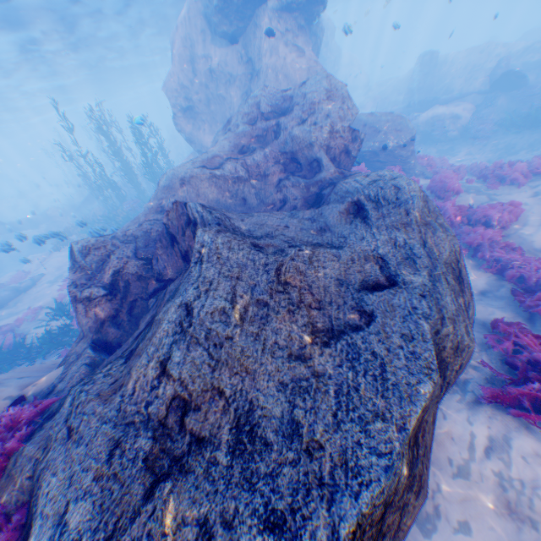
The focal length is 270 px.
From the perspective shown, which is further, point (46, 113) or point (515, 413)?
point (46, 113)

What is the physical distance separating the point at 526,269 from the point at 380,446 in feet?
24.7

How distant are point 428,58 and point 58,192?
193ft

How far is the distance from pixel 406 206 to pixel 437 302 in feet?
5.96

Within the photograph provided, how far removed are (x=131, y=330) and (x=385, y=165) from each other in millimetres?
13275

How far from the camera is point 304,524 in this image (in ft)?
6.61

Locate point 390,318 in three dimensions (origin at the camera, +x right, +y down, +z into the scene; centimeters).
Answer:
(144, 58, 327)

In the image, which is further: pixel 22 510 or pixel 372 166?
pixel 372 166

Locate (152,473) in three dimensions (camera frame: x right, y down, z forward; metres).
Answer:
(-1.11, 1.91, 2.54)

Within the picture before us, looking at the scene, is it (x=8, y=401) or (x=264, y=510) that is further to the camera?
(x=8, y=401)

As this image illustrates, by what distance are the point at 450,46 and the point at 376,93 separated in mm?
70117

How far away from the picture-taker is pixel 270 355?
3115mm

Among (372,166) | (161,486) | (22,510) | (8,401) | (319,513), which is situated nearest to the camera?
(319,513)

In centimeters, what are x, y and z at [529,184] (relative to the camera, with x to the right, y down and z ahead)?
(988, -327, 1032)

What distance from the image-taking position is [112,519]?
7.50 feet

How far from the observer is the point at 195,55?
16000 millimetres

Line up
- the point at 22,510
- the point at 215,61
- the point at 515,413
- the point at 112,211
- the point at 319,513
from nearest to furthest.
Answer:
the point at 319,513
the point at 22,510
the point at 515,413
the point at 215,61
the point at 112,211

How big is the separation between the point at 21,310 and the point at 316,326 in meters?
17.6

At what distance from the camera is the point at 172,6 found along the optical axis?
845 inches

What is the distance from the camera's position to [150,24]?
77.0 ft

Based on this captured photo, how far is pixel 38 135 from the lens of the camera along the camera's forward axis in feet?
241

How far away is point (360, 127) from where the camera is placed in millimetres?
13344

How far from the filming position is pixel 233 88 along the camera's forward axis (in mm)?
15492
